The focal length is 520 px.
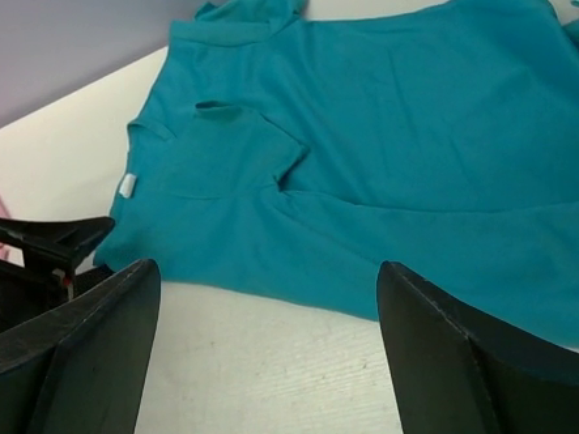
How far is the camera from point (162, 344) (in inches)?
20.12

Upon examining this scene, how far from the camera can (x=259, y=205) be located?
1.662 ft

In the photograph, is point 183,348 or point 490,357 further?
point 183,348

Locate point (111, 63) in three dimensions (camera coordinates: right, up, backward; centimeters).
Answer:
(-23.8, 20.6, -67.1)

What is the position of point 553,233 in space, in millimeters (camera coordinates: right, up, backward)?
(197, -12, -390)

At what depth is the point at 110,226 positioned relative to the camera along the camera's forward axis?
51.1 centimetres

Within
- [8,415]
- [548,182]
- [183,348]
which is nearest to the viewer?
[8,415]

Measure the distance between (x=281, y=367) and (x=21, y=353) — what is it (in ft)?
1.28

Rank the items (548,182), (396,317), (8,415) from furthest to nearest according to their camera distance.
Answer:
(548,182), (396,317), (8,415)

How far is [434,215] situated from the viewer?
1.416 ft

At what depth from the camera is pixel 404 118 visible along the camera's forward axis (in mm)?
471

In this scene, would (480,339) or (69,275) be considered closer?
(480,339)

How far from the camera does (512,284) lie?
1.283ft

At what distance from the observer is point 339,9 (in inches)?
21.43

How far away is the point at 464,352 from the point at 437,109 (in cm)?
40.9

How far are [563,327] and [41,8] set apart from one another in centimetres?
60.9

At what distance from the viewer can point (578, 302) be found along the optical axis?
0.37 meters

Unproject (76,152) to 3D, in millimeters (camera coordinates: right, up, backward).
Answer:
(-278, 84, -657)

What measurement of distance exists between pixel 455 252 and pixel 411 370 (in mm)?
317

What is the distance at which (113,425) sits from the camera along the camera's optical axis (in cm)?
10.9

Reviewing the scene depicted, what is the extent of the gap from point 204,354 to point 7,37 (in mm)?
451

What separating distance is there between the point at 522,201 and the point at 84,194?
1.599 ft

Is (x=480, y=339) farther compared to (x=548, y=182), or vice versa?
(x=548, y=182)
